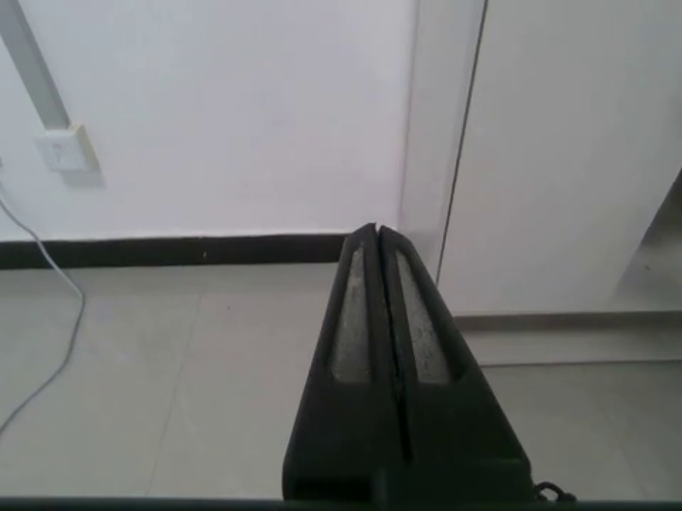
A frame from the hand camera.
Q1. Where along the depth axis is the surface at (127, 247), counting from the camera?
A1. 0.748 m

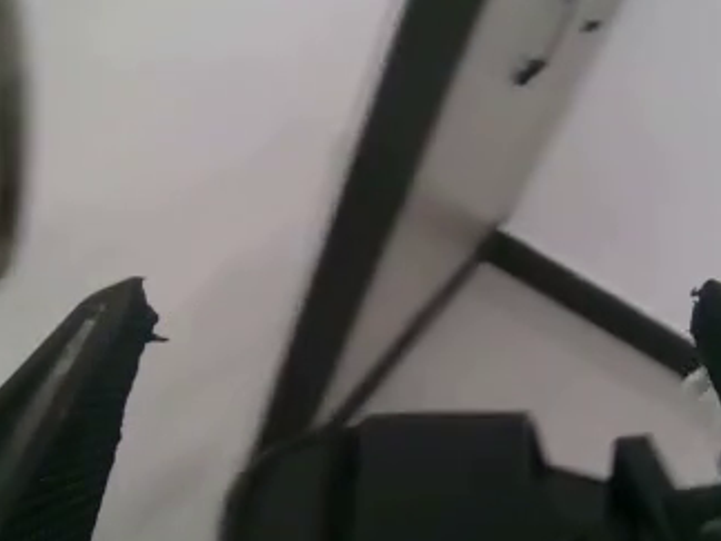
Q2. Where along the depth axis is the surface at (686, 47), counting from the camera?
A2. 0.952 m

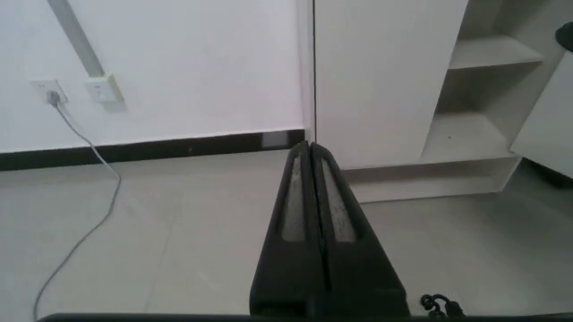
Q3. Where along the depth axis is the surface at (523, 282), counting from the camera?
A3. 0.531 m

